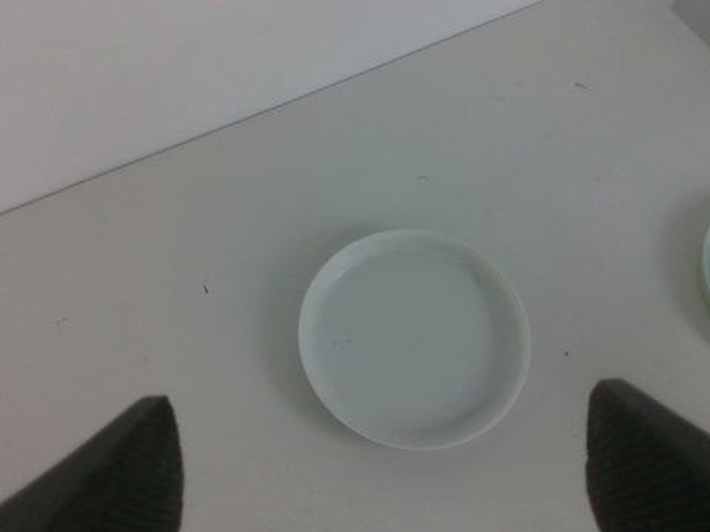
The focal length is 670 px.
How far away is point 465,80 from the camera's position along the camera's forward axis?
732 mm

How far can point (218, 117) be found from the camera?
2.075 ft

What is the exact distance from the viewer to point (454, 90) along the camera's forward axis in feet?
2.37

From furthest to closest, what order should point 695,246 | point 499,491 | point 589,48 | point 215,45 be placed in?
point 589,48 > point 695,246 > point 215,45 > point 499,491

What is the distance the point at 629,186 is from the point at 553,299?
0.16 m

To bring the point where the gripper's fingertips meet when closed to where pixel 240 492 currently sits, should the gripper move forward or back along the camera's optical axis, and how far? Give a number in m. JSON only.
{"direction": "forward", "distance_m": 0.380}

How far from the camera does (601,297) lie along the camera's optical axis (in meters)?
0.60

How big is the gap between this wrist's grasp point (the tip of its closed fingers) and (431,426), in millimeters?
426

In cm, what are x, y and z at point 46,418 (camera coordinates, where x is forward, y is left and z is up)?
(51.6, 23.4, -11.6)

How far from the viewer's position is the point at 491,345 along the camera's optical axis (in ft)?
1.88

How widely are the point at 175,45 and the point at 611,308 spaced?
430 millimetres

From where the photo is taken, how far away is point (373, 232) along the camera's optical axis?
0.63m

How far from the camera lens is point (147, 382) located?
1.760ft

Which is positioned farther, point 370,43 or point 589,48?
point 589,48

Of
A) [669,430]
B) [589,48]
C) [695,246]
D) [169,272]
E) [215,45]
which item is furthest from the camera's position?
[589,48]

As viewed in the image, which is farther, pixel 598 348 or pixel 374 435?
pixel 598 348

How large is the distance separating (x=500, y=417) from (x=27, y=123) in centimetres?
43.3

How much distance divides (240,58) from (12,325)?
0.950 feet

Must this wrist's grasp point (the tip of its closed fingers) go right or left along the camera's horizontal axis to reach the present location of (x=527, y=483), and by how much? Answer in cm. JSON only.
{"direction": "right", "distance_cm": 12.7}

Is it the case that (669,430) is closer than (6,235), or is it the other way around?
(669,430)

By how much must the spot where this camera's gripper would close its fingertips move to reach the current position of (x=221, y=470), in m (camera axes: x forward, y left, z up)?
(0.387, 0.106, -0.123)

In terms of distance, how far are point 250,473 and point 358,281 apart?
0.619 ft

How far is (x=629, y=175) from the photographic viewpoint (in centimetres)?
67.7

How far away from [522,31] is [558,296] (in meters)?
0.35

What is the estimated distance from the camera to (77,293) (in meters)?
0.57

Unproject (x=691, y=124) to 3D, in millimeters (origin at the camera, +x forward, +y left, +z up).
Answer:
(718, -361, 152)

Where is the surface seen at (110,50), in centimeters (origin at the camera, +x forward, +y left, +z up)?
(50.2, 18.1, 16.0)
